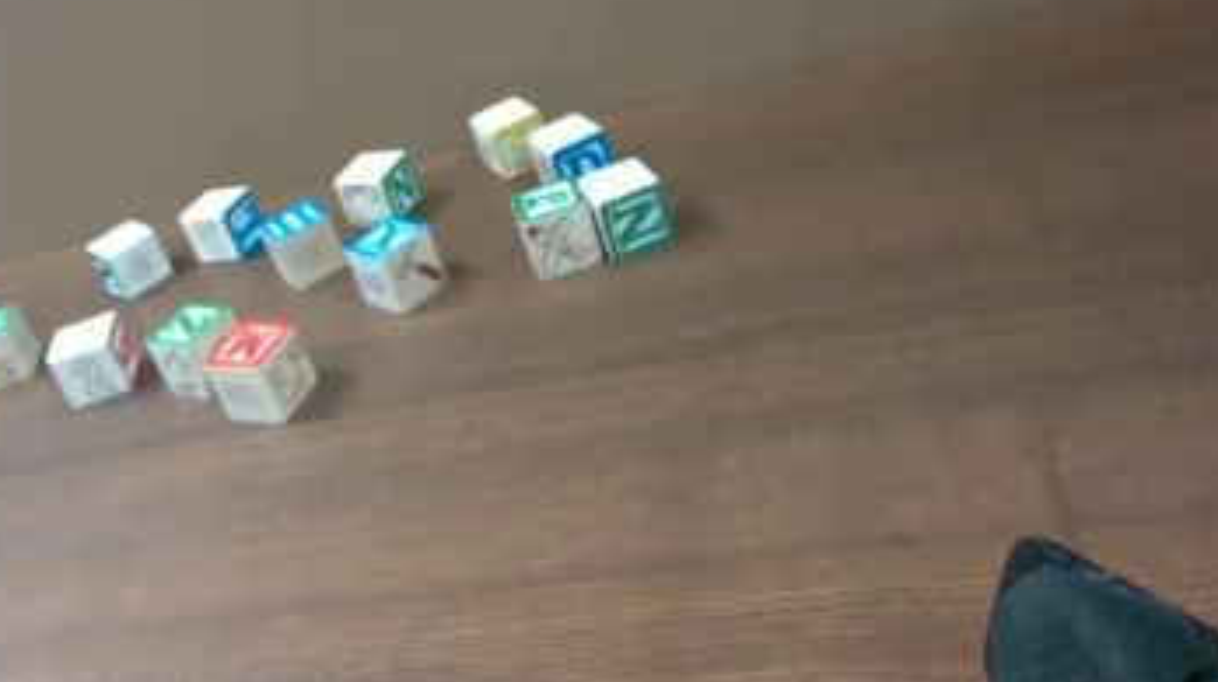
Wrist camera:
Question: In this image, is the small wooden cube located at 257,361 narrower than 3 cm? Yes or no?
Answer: no

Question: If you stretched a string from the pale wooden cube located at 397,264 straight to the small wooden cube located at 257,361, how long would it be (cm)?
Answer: ~8 cm

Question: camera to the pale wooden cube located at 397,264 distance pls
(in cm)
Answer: ~50 cm

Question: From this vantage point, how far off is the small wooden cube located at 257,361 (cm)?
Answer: ~46 cm

